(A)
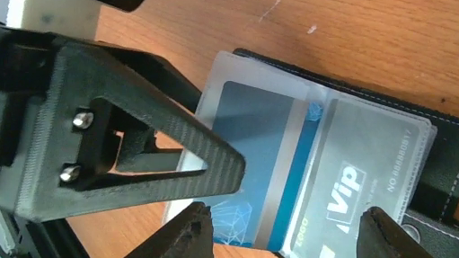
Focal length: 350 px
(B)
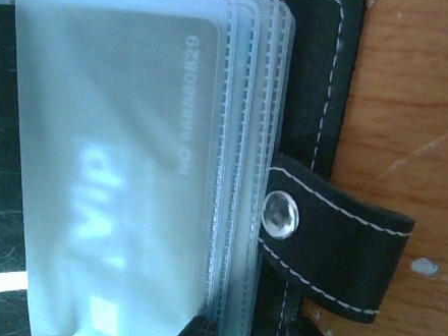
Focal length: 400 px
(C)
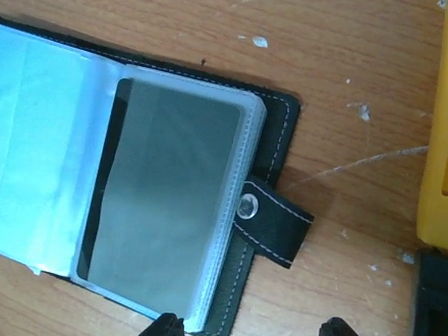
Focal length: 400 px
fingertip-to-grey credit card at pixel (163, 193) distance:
3.0 inches
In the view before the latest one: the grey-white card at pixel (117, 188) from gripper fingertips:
1.8 inches
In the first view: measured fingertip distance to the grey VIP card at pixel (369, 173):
2.8 inches
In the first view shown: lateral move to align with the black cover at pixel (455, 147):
Right by 2.8 inches
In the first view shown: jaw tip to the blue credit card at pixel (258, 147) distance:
3.2 inches
